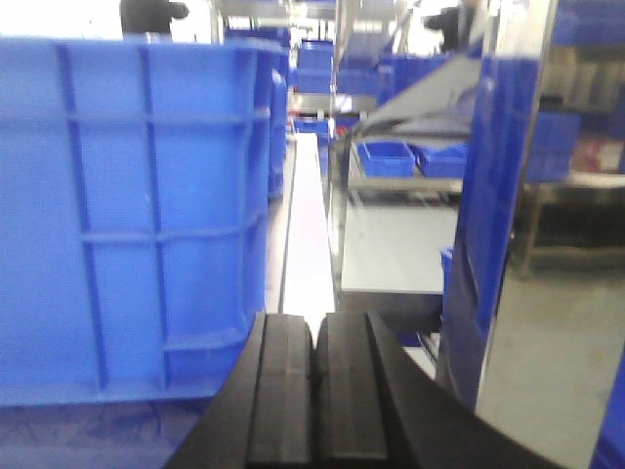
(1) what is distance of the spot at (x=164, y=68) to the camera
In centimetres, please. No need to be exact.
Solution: about 19 cm
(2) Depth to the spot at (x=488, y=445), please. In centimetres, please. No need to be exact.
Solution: about 7 cm
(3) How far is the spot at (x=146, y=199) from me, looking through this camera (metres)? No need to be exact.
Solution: about 0.20 m
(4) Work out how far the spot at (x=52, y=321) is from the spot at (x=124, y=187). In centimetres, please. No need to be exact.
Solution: about 7 cm
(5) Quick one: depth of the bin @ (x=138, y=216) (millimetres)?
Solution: about 203 mm
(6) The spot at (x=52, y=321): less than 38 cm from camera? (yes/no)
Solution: yes
